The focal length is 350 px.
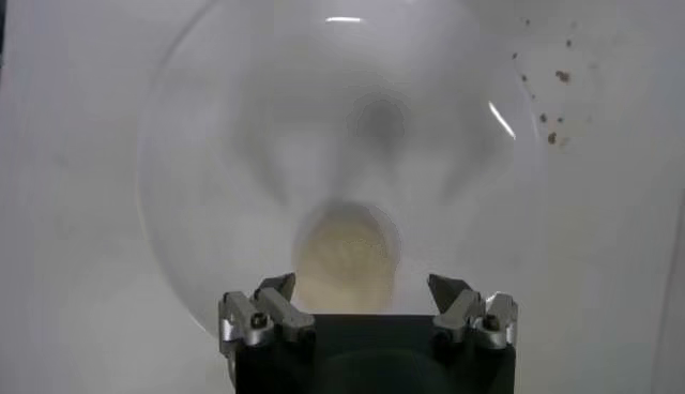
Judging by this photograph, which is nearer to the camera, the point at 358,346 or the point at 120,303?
the point at 358,346

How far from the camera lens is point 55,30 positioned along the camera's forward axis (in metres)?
0.253

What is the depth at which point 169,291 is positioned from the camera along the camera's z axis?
27.8cm

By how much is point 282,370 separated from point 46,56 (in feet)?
0.935

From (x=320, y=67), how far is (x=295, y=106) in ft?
0.118

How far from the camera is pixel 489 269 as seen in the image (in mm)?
313

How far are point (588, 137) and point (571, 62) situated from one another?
0.231 ft

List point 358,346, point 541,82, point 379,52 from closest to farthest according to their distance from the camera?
point 358,346
point 379,52
point 541,82

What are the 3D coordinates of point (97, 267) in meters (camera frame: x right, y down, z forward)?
(-0.193, 0.053, 0.269)

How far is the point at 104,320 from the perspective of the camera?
0.895ft

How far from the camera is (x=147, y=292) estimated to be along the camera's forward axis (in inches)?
10.87

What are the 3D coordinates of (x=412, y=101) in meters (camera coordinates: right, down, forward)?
(0.055, -0.081, 0.291)

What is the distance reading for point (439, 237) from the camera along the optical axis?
30.6cm

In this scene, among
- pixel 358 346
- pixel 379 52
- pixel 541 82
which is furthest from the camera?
pixel 541 82

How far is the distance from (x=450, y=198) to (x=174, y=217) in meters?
0.222

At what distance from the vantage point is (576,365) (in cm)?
34.5

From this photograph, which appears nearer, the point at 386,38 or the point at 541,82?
the point at 386,38

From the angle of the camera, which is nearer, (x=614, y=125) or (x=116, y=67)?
(x=116, y=67)

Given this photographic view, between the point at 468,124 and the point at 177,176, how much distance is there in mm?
236

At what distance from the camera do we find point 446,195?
304mm

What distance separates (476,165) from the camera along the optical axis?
0.990ft

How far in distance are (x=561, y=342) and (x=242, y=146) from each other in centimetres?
34.9

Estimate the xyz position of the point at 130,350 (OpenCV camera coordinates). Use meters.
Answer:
(-0.173, 0.121, 0.278)
